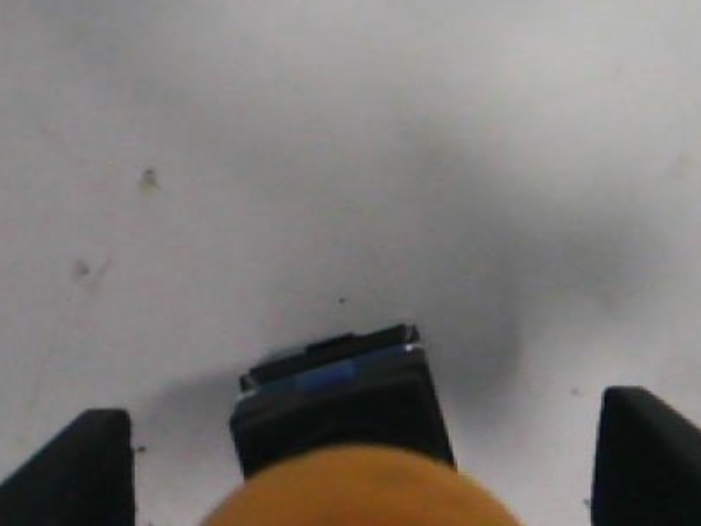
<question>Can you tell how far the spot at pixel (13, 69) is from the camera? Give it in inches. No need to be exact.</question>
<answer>6 inches</answer>
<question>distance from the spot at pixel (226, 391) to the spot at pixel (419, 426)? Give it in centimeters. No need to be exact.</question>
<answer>5 centimeters</answer>
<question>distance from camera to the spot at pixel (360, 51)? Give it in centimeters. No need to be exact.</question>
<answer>16 centimeters</answer>
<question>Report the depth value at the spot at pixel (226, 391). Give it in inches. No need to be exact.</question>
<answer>7 inches</answer>
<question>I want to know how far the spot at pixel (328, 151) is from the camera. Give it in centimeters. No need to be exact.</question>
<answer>16 centimeters</answer>
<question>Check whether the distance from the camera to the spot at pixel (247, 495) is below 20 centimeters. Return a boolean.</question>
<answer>true</answer>
